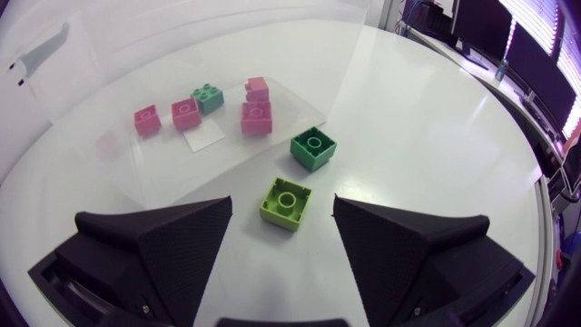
nearest pick (the dark green brick at pixel <314, 148>, the lime brick at pixel <286, 203>): lime brick
camera-to-surface at <224, 193> distance (centimeters): 17.5
closer to camera (the surface at <307, 81> vs the surface at <276, 138>): surface at <307, 81>
range the lime brick at pixel <286, 203> to the dark green brick at pixel <314, 148> (centimeters): 5.9
measured depth of the surface at <276, 104> (centimeters): 16.4
sensor-to-surface at <453, 100> distance (centimeters): 33.5
